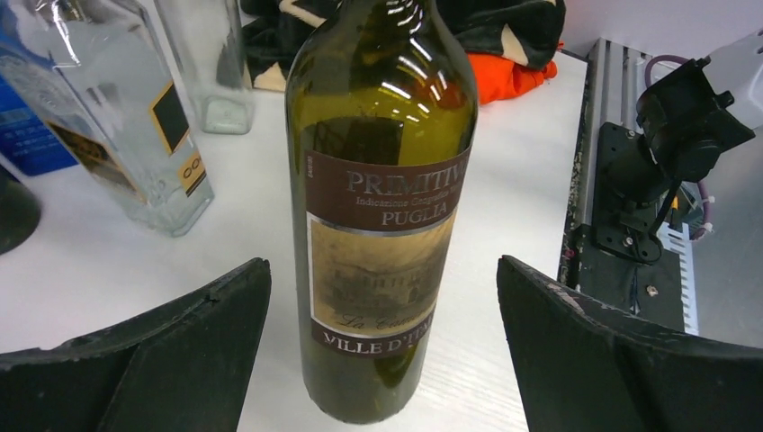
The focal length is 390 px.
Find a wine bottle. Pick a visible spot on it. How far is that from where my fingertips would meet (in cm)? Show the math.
Where the fingertips would meet: at (382, 266), depth ≈ 14.9 cm
Wine bottle: at (382, 98), depth ≈ 11.8 cm
Forward = object depth - fingertip depth = 11.8 - 14.9 = -3.1 cm
Right of the fingertips ≈ 0.0 cm
Down from the fingertips ≈ -5.5 cm
Straight-line distance = √(forward² + right² + down²) = √((-3.1)² + 0.0² + (-5.5)²) = 6.3 cm
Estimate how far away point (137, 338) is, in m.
0.075
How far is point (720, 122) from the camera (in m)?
0.332
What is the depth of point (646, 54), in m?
0.627
